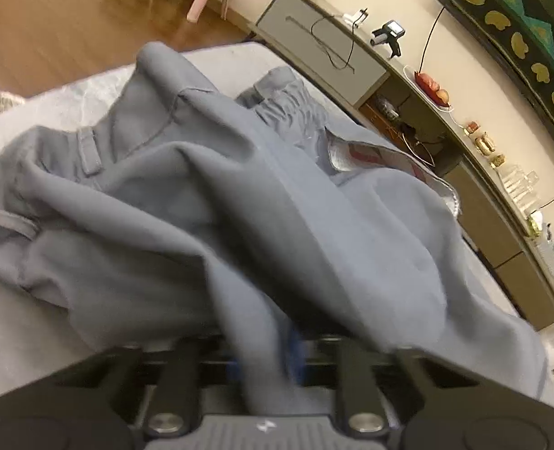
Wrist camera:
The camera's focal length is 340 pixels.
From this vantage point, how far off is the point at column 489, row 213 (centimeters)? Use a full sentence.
The distance between the lens and the point at column 489, row 213 is 139.3 centimeters.

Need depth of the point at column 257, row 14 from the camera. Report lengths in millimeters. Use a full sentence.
The point at column 257, row 14 appears at a camera distance of 1813 millimeters.

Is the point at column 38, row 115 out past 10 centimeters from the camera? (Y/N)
Y

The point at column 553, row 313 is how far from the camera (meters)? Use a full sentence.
The point at column 553, row 313 lies at roughly 1.400 meters from the camera.

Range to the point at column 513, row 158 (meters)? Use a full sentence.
From where the picture was taken, the point at column 513, row 158 is about 1.511 meters away.

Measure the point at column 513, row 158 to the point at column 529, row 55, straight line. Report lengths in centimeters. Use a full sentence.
The 3D distance between the point at column 513, row 158 and the point at column 529, row 55 comes to 60.0 centimeters.

